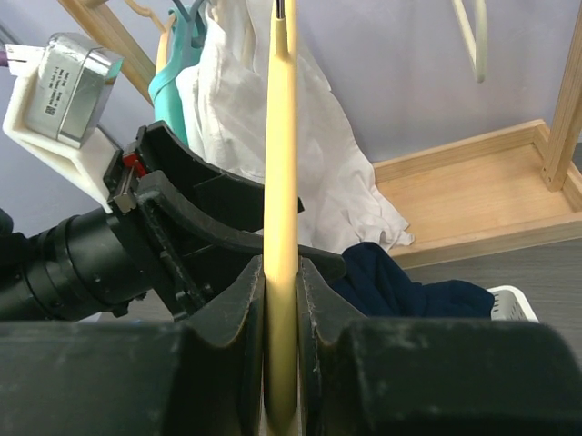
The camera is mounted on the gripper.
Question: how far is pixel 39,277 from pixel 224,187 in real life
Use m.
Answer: 0.122

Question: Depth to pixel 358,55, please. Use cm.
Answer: 65.6

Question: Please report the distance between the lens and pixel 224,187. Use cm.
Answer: 25.4

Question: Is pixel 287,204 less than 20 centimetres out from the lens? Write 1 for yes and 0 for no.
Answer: 1

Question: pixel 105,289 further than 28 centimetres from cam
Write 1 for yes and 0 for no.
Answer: 0

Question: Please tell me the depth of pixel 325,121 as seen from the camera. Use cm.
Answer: 67.8

